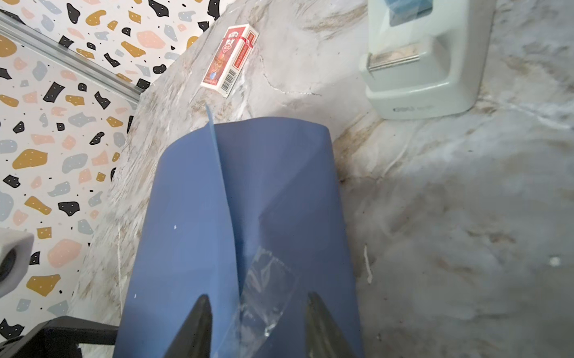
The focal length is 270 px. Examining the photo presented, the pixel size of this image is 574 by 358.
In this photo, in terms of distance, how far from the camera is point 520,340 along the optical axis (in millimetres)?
117

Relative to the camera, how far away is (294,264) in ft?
0.409

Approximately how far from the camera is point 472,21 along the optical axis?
138 mm

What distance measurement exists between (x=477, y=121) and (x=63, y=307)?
30.07 inches

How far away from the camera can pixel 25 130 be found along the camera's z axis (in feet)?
1.770

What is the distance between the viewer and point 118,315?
1.154 feet

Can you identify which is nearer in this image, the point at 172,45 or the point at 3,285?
the point at 3,285

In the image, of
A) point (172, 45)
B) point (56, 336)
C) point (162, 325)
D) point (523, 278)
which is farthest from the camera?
point (172, 45)

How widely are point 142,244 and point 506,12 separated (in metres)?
0.247

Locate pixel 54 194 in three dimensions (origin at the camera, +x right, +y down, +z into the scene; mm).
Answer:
(-529, 33, 569)

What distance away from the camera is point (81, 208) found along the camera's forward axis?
0.604 meters

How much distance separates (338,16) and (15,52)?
0.740 meters

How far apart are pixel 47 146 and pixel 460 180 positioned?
77.0 cm

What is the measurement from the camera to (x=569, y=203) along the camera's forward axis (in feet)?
0.388

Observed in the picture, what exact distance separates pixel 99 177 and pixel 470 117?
75.2 centimetres

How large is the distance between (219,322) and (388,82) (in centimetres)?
13.6

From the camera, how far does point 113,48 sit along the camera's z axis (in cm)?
59.3

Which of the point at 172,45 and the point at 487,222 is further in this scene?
the point at 172,45

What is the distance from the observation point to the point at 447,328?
13.2 centimetres

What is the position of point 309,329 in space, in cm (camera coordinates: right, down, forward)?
(0.6, 4.4, 9.0)

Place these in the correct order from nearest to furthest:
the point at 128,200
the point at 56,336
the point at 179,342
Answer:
the point at 179,342, the point at 56,336, the point at 128,200

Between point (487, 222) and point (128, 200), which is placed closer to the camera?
point (487, 222)

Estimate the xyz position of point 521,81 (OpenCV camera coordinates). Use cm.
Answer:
(11.1, -4.5, 13.9)
